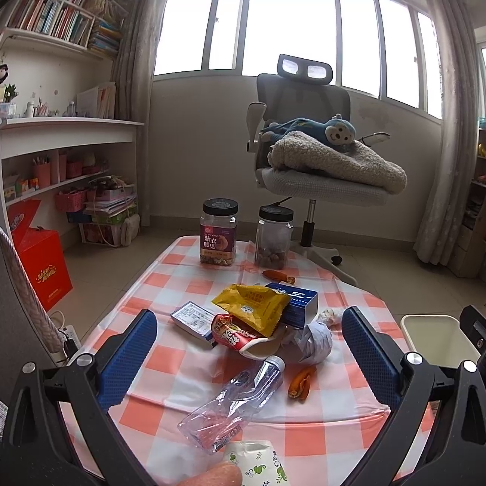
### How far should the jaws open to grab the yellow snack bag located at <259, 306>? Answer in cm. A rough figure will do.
7 centimetres.

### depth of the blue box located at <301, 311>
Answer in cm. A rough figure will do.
34 centimetres.

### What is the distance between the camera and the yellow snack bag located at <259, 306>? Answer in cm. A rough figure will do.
37 centimetres.

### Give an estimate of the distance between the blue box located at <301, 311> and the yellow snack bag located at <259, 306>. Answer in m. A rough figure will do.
0.07 metres.

